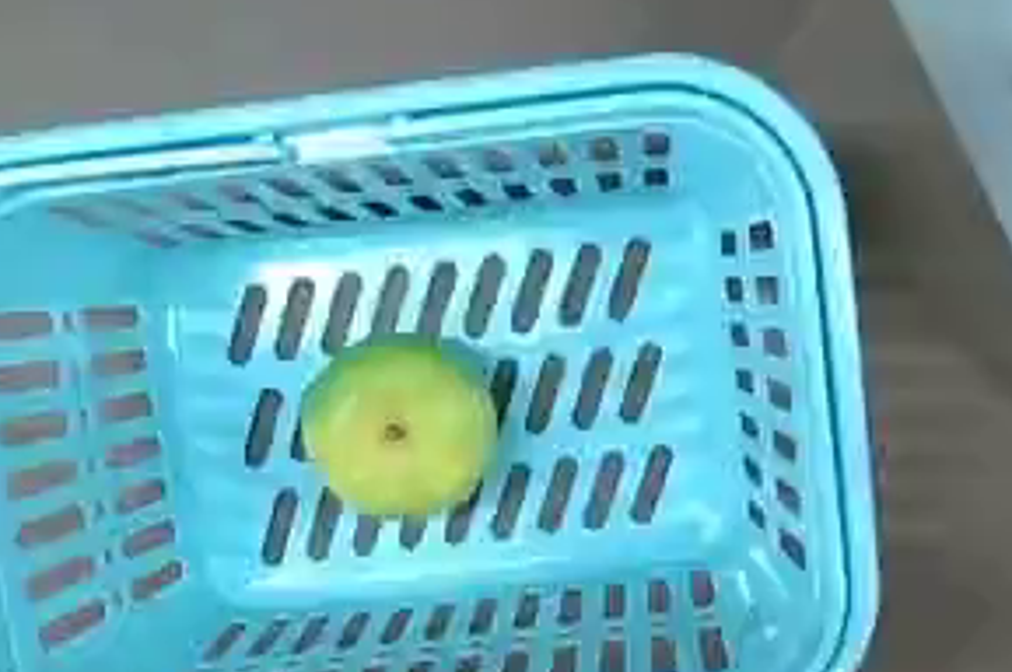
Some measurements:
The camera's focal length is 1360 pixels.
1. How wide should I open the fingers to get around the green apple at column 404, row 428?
It's about 8.0 centimeters across.
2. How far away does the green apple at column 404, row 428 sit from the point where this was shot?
About 56.1 centimeters from the camera.
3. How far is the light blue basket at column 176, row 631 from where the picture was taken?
Close to 58.9 centimeters.
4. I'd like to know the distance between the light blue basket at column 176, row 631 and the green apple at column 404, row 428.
Straight line: 13.7 centimeters.
